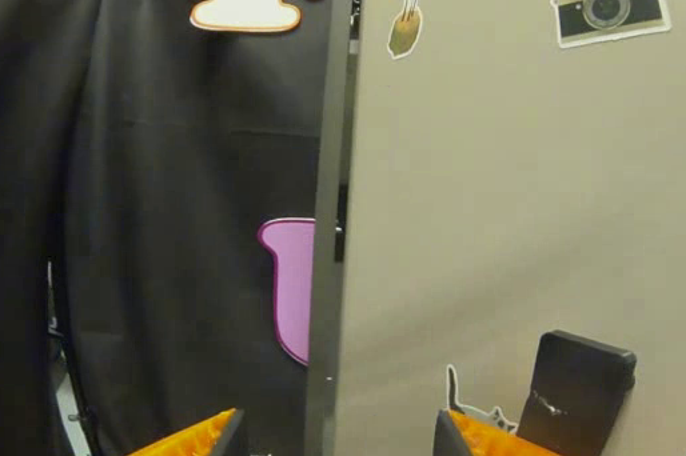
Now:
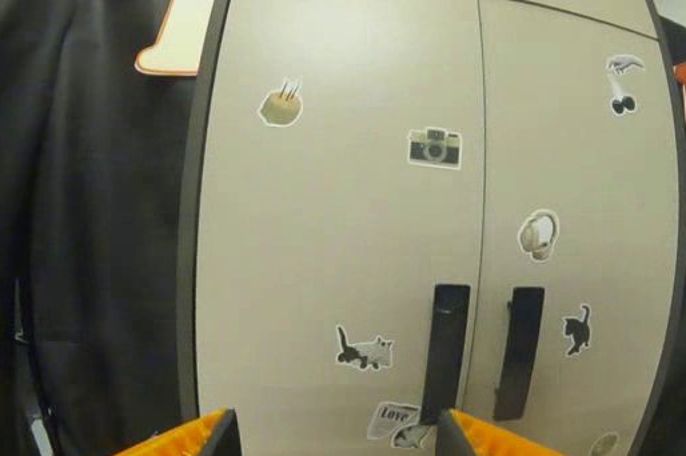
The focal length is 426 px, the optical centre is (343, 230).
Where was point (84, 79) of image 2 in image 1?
[126, 37]
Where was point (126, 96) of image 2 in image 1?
[176, 55]
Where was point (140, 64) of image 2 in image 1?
[197, 19]
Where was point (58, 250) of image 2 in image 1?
[98, 229]
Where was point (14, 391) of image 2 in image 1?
[47, 389]
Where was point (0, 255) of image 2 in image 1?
[32, 237]
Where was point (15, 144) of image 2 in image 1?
[49, 108]
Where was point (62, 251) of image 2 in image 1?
[103, 230]
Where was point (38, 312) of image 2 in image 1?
[74, 301]
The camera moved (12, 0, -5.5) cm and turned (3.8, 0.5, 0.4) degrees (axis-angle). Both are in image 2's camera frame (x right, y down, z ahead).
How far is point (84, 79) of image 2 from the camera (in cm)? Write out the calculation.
Match in image 1: (126, 37)
Lens distortion: too large to triangulate
Depth by eye ≈ 64.4 cm
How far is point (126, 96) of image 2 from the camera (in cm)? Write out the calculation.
Match in image 1: (176, 55)
Lens distortion: too large to triangulate
Depth by eye ≈ 66.6 cm
